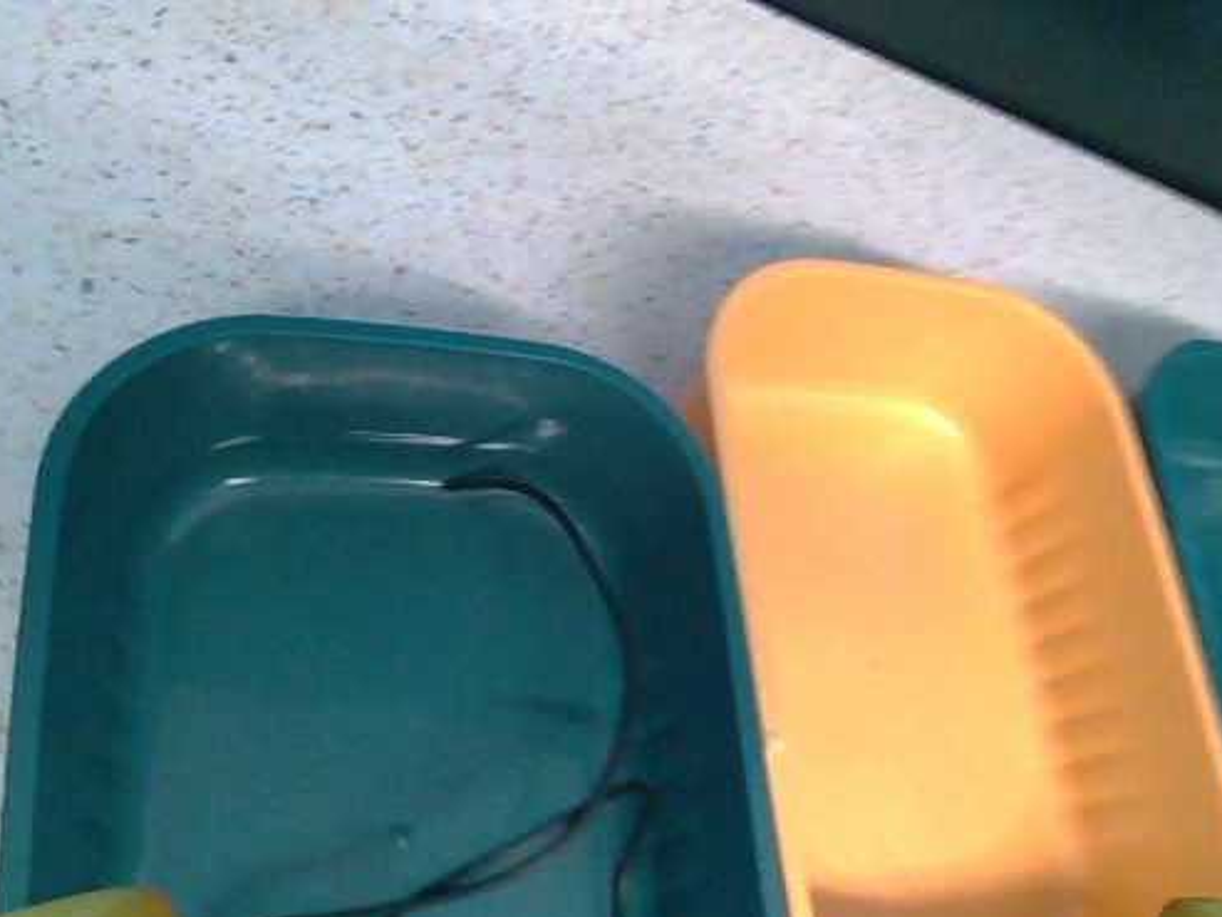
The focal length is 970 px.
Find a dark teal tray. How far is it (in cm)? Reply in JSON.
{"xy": [313, 675], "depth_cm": 27.2}
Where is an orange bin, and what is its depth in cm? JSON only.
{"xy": [1002, 779], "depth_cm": 34.5}
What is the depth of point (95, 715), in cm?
22.9
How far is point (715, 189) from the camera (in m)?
0.39
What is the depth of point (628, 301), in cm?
35.9
